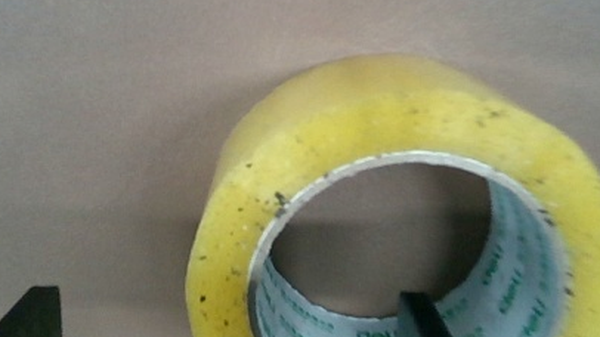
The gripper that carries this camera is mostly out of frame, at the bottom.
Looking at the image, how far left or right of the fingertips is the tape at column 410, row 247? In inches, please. 2.3in right
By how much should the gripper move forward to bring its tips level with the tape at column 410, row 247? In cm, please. 2.6cm
